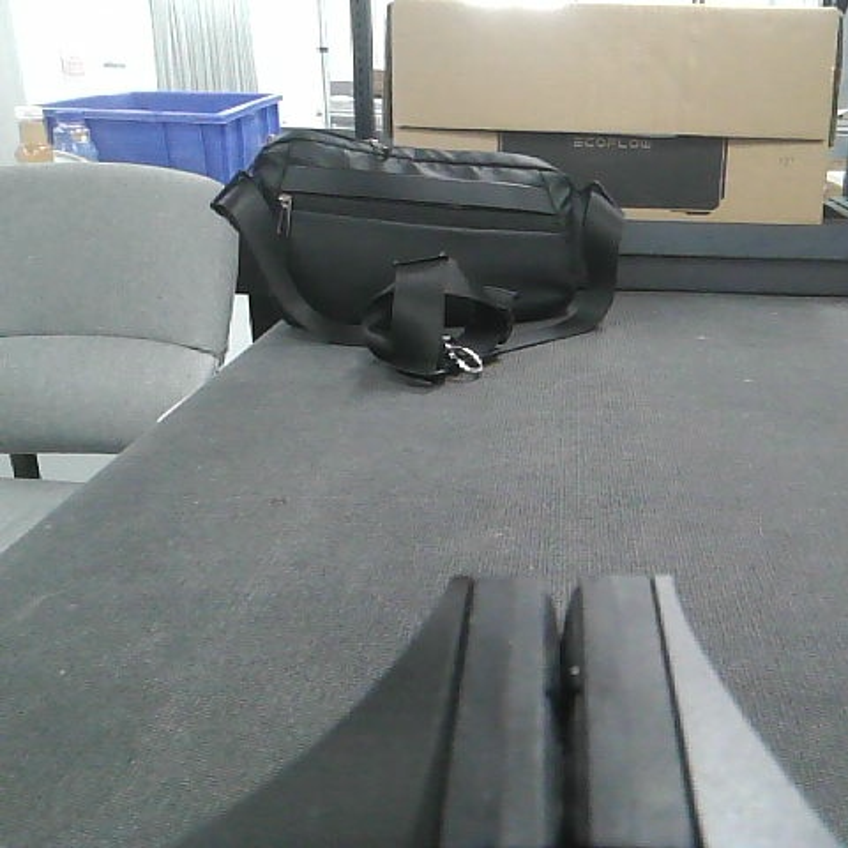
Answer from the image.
The black bag at [424, 230] has a width of 33 centimetres.
Looking at the grey chair at [98, 301] and the black bag at [424, 230], what sits nearer the lens is the black bag.
The range from the camera to the blue bin at [163, 128] is 137 centimetres.
